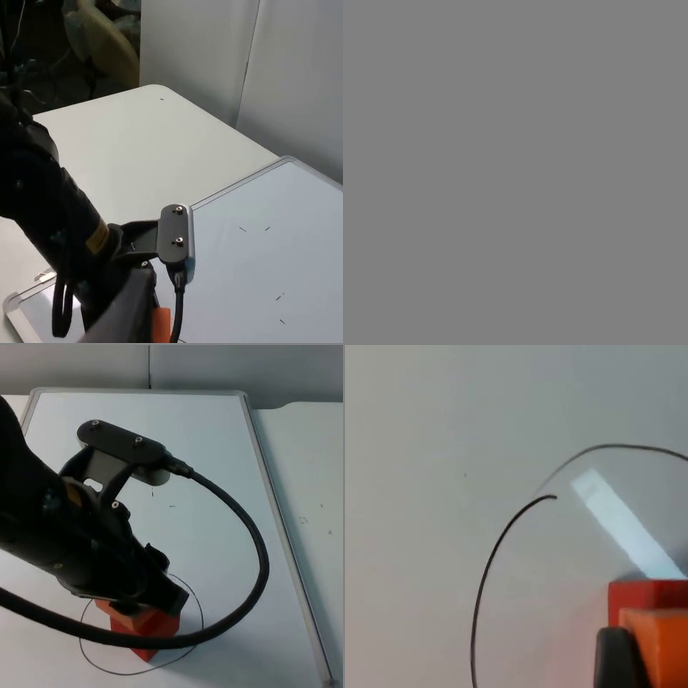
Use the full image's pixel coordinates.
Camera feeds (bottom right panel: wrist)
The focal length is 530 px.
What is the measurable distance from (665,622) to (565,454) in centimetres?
11.9

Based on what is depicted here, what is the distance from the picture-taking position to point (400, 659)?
18.6 cm

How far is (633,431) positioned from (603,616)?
72 millimetres

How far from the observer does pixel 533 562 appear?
194 millimetres

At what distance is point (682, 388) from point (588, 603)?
0.094 meters

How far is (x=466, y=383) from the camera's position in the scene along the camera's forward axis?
0.204 meters

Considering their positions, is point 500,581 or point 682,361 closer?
point 500,581

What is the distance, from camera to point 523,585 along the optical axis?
0.192 m

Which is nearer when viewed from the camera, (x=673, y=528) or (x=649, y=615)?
(x=649, y=615)

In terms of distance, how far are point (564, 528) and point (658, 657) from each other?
0.109 m

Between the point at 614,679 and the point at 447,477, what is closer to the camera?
the point at 614,679

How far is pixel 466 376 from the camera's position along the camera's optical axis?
20.4cm

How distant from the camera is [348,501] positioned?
0.635 feet

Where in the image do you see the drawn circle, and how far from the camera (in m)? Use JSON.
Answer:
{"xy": [477, 602], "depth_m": 0.189}

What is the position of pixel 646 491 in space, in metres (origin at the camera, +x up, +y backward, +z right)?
(0.010, -0.201, 0.050)

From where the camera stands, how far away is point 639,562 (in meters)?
0.196

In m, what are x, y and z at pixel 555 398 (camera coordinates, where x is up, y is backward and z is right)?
(0.045, -0.205, 0.015)

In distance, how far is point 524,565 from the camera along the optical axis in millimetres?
193
